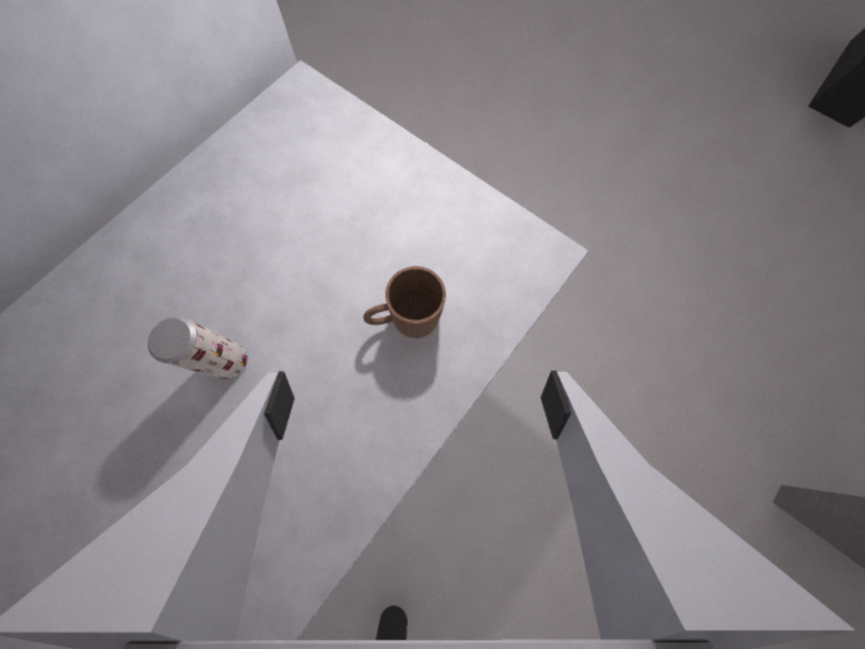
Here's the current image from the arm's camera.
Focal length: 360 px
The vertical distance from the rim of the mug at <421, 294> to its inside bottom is 0.086 metres.
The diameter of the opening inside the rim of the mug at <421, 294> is 0.069 metres.
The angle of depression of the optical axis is 73°.
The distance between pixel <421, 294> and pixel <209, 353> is 0.288 metres.
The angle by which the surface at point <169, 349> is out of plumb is 90°.
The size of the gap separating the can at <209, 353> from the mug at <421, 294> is 0.177 metres.
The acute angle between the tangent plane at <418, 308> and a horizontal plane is 0°.
